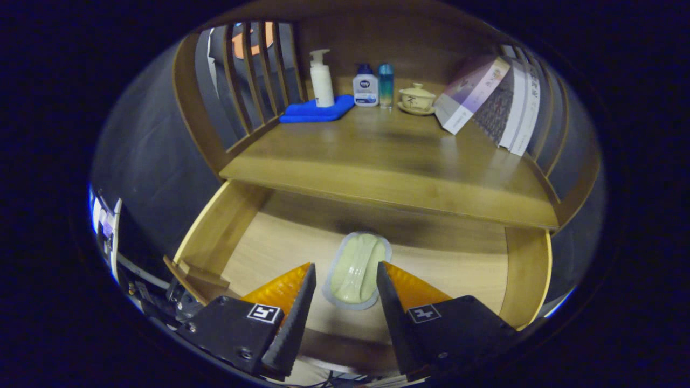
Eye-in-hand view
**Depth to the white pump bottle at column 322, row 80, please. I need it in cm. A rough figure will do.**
Roughly 30 cm from the viewpoint.

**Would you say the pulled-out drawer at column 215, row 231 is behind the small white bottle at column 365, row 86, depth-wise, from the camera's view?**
no

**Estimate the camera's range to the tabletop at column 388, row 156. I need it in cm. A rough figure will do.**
21 cm, roughly.

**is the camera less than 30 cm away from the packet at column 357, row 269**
yes

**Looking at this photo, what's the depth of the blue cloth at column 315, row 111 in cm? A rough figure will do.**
Somewhere near 31 cm.

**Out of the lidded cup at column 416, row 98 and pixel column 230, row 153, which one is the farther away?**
The lidded cup at column 416, row 98, by depth.

